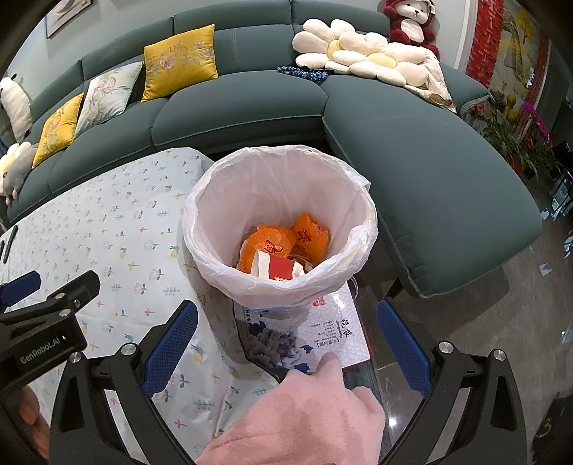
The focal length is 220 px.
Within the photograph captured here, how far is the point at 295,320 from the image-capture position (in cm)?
45.3

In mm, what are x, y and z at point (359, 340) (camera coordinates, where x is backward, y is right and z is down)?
(-428, 153, 216)

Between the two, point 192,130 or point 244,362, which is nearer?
point 244,362

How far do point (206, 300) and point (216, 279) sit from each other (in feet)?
0.215

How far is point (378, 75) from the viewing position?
80.5cm

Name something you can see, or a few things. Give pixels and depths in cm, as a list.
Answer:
- bin [279, 215]: 45.7 cm
- red-and-white carton [279, 268]: 36.4 cm

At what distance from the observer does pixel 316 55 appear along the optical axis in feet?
2.972

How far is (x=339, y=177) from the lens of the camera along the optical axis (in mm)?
341

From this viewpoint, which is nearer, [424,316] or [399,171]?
[399,171]

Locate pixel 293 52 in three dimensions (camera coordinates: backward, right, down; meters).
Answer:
(-0.933, 0.031, -1.075)

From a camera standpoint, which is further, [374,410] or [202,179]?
[202,179]

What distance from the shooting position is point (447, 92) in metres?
0.714

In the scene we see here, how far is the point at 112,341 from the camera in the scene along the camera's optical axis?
19.5 centimetres

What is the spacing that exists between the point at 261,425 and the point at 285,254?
1.011 ft

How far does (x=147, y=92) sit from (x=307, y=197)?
1.100 metres

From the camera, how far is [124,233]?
0.289 metres

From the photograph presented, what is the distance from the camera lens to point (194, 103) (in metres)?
0.699

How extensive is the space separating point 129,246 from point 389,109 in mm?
826
